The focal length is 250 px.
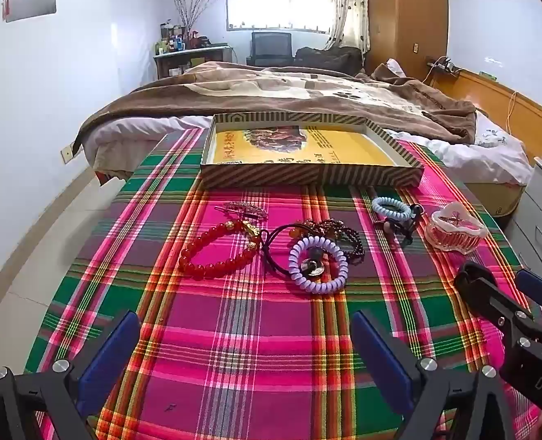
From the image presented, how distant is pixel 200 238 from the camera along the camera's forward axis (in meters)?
0.237

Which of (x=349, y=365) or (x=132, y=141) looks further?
(x=132, y=141)

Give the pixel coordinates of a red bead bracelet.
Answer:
[216, 246]

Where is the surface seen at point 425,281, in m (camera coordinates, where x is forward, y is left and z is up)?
(0.213, -0.156, -0.057)

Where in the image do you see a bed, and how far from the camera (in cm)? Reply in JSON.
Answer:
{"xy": [290, 93], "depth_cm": 96.4}

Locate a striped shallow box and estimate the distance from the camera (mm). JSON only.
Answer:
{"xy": [310, 178], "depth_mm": 321}

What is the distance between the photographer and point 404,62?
1637 millimetres

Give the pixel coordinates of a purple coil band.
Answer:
[317, 265]

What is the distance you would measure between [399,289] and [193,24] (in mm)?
3072

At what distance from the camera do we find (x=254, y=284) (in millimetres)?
207

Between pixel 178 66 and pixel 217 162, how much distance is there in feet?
8.294

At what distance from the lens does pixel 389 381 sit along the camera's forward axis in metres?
0.067

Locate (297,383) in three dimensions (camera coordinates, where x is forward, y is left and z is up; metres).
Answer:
(0.142, -0.020, -0.108)

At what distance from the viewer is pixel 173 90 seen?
0.800 m

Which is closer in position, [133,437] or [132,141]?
[133,437]

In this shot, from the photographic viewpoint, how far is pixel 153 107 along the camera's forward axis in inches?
26.92

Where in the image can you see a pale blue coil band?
(392, 209)

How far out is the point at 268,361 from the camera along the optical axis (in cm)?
15.5

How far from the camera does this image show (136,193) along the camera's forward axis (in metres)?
0.307

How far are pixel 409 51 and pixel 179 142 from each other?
7.286 ft

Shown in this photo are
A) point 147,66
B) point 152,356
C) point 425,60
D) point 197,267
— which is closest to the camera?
point 152,356

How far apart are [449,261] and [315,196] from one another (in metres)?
0.184
